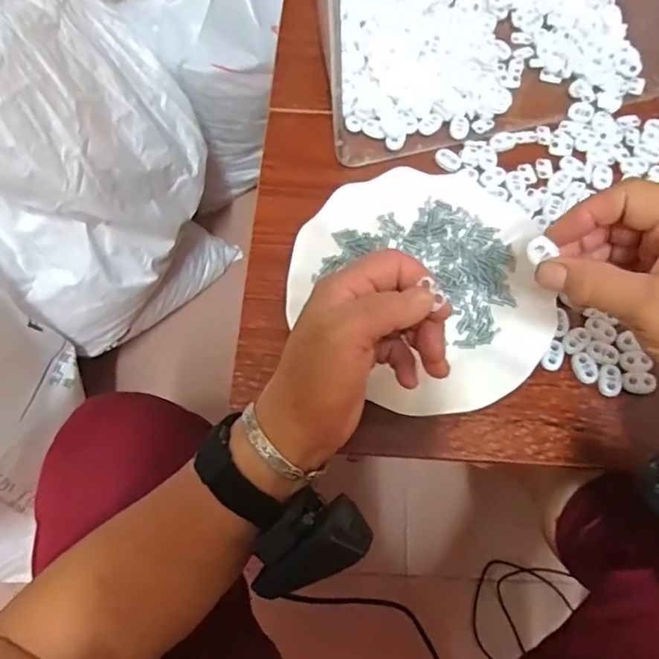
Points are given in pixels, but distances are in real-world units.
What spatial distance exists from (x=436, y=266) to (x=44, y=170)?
41.3cm

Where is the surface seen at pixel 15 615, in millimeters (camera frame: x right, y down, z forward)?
(-175, 159, 291)

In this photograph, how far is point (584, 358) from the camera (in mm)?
367

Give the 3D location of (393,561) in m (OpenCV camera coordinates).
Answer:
(0.101, 0.367, 0.826)

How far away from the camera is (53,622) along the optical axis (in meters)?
0.274

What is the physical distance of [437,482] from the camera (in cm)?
84.2

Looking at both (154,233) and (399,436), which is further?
(154,233)

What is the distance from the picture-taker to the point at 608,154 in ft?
1.407

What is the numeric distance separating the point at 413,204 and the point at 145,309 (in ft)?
1.828

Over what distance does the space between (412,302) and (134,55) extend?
1.880ft

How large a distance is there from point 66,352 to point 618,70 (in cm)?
72.0

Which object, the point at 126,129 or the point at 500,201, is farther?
the point at 126,129

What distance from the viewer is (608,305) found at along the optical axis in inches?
10.20

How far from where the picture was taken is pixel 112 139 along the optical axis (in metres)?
0.594

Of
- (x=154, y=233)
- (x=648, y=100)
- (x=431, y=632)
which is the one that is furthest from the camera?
(x=431, y=632)

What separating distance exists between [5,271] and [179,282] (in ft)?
0.938

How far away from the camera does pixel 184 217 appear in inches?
29.42

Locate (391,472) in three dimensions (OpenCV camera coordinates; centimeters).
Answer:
(10.1, 23.2, 84.9)

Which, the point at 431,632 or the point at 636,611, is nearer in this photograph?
the point at 636,611

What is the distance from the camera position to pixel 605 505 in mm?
423

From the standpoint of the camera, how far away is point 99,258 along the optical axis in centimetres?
67.4

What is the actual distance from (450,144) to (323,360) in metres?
0.270

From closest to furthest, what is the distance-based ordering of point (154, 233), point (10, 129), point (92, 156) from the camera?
1. point (10, 129)
2. point (92, 156)
3. point (154, 233)
